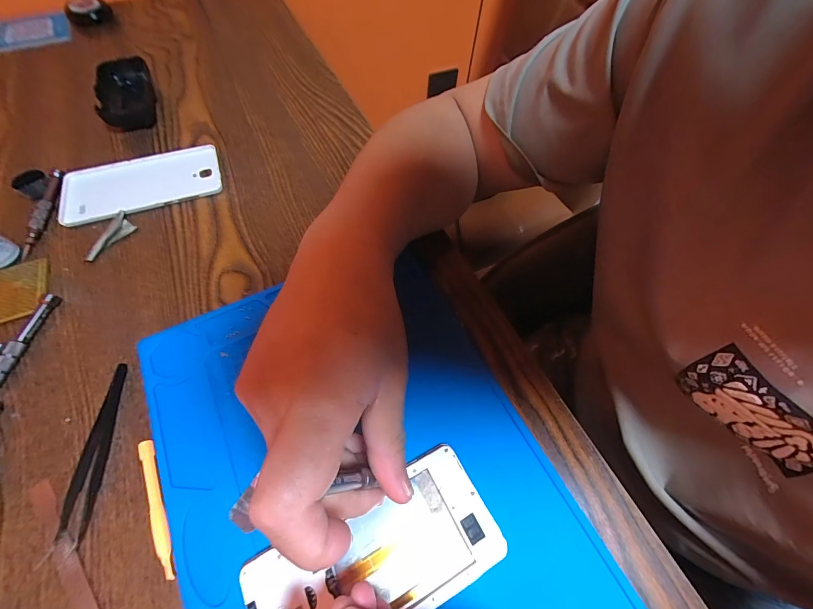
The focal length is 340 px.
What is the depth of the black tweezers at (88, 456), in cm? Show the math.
Opposite edges: (121, 363), (66, 533)
True size across the line of sight ≈ 12.1 cm
Size in the image = √((121 - 66)² + (533 - 363)²) = 179 px
Distance from the camera = focal length × true size / size in the image = 340 × 12.1 / 179 = 23.0 cm
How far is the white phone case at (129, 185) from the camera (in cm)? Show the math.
Opposite edges: (58, 202), (220, 169)
True size across the line of sight ≈ 16.6 cm
Size in the image = √((220 - 58)² + (202 - 169)²) = 165 px
Distance from the camera = focal length × true size / size in the image = 340 × 16.6 / 165 = 34.2 cm
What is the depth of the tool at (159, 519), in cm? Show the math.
Opposite edges: (145, 440), (168, 580)
True size across the line of sight ≈ 8.9 cm
Size in the image = √((168 - 145)² + (580 - 440)²) = 142 px
Distance from the camera = focal length × true size / size in the image = 340 × 8.9 / 142 = 21.3 cm
